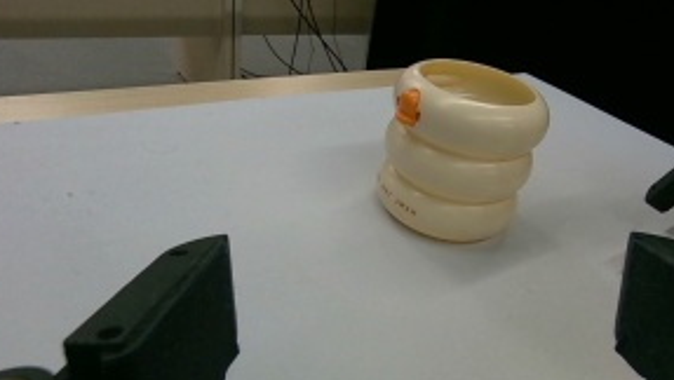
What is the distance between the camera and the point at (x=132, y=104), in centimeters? Approximately 50.5 centimeters.
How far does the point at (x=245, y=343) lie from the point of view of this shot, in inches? Approximately 10.0 inches.
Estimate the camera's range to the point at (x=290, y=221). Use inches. Approximately 13.6 inches.
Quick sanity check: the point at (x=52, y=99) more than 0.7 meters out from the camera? No.
